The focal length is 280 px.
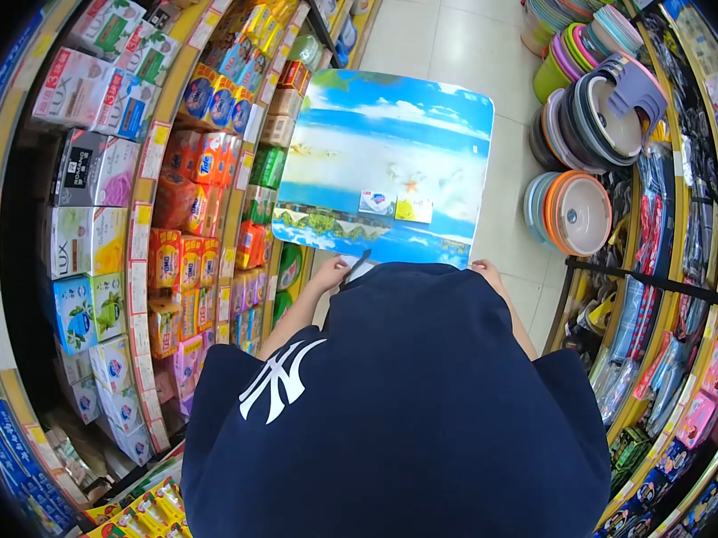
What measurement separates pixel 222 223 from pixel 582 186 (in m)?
1.346

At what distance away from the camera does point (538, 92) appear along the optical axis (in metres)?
0.956

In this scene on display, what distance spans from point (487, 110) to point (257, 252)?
2.676ft

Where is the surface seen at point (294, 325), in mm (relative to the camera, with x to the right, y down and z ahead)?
(-107, 92, 439)

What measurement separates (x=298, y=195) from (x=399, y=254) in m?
0.346

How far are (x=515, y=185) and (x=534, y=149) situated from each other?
217 millimetres

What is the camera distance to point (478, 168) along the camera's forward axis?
705mm

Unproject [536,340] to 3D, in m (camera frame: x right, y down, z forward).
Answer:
(0.926, 0.368, 1.184)

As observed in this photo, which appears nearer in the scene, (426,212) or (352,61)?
(426,212)

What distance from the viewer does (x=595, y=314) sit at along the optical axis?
82.2cm

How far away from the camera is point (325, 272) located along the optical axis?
55.7cm

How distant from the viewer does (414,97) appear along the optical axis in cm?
70.3

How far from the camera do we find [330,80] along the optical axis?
2.399 feet

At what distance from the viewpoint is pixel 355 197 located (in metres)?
0.767

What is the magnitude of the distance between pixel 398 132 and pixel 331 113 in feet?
0.705

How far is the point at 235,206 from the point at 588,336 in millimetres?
1449

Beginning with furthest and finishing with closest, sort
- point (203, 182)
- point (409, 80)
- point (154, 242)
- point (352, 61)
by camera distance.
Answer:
point (352, 61)
point (409, 80)
point (203, 182)
point (154, 242)

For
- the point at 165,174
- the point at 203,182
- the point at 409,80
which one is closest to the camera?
the point at 165,174

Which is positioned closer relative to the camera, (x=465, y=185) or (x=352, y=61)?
(x=465, y=185)

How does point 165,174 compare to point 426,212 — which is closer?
point 165,174

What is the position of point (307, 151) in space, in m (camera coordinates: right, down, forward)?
(-0.158, -0.361, 0.778)

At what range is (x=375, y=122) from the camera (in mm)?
731

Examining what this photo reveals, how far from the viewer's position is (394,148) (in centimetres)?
73.1
